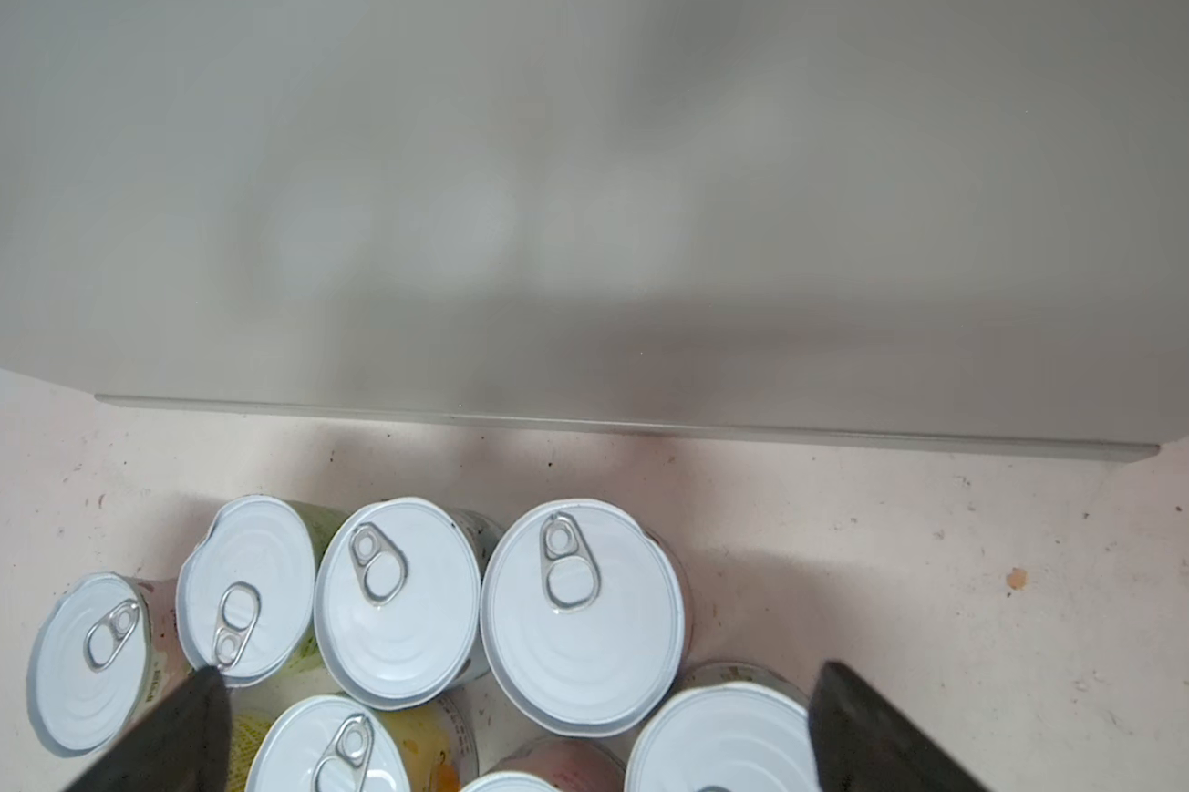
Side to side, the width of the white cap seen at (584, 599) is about 7.4 centimeters.
